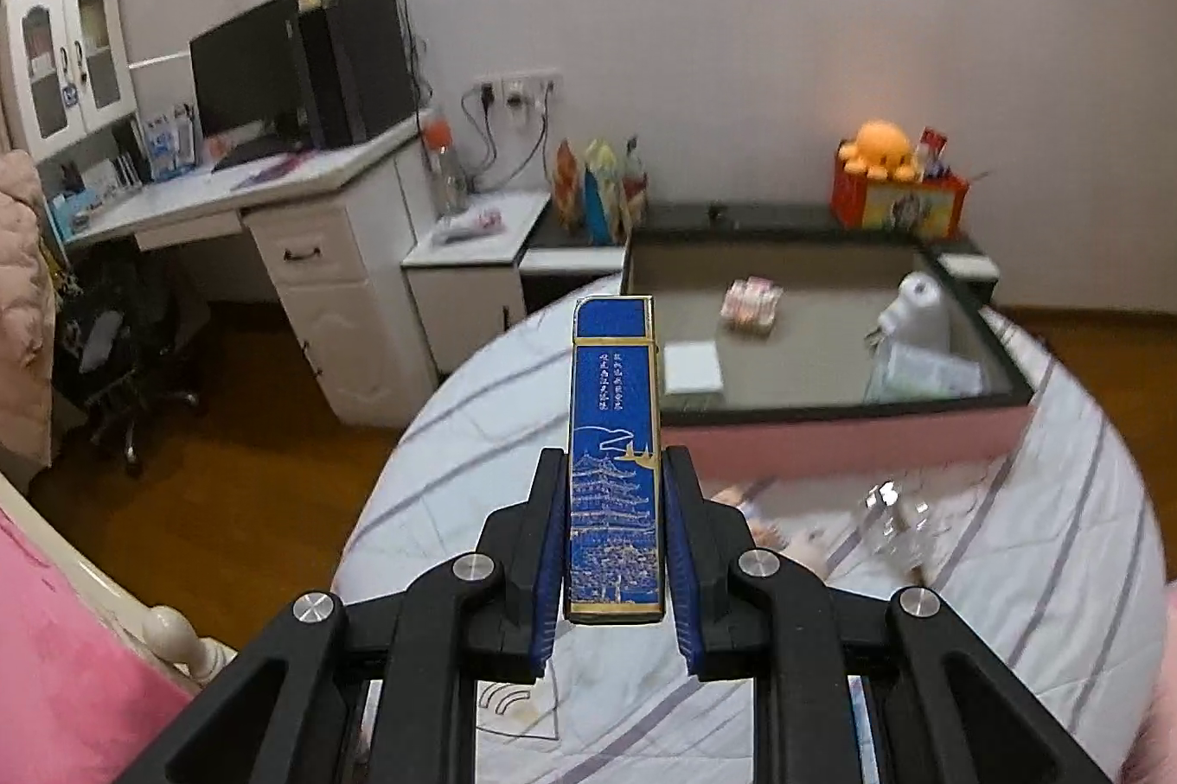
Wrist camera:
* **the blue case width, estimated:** 1.9 cm.
